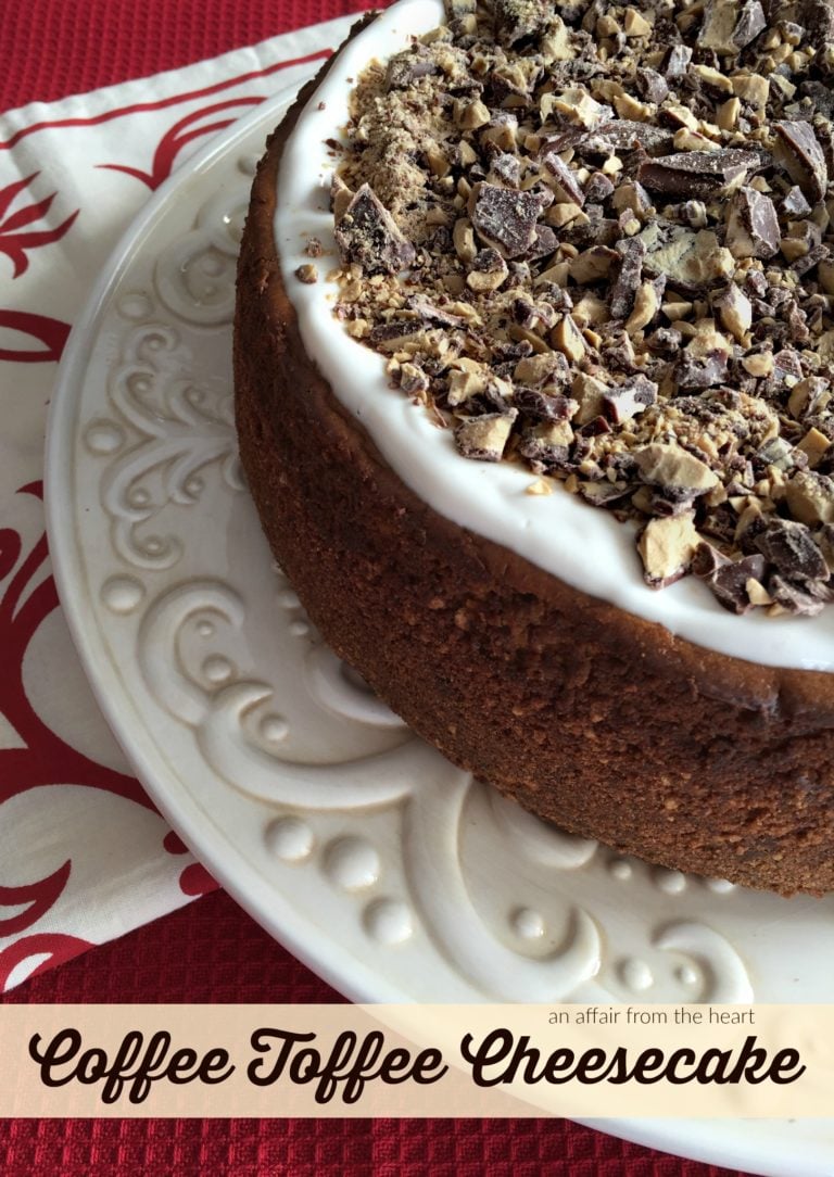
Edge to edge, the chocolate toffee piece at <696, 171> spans 1 cm.
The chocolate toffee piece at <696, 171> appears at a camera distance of 40 cm.
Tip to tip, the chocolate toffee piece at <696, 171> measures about 3 cm.
